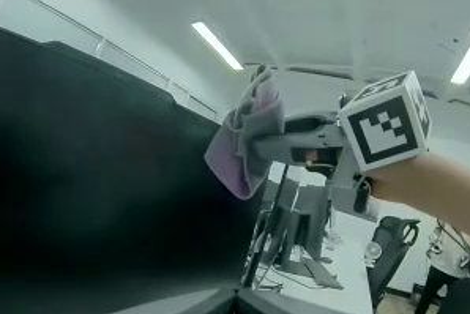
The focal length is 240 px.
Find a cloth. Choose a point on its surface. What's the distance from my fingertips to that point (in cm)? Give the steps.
Where the fingertips would meet: pixel (247, 282), depth ≈ 11.0 cm
Cloth: pixel (242, 144), depth ≈ 29.5 cm
Ahead = object depth − fingertip depth = 29.5 − 11.0 = 18.5 cm
Right of the fingertips ≈ 0.6 cm
Down from the fingertips ≈ -8.9 cm
Total distance = √(ahead² + right² + down²) = √(18.5² + 0.6² + (-8.9)²) = 20.5 cm
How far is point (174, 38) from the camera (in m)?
3.341
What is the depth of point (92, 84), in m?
0.177
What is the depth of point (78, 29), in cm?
213.8
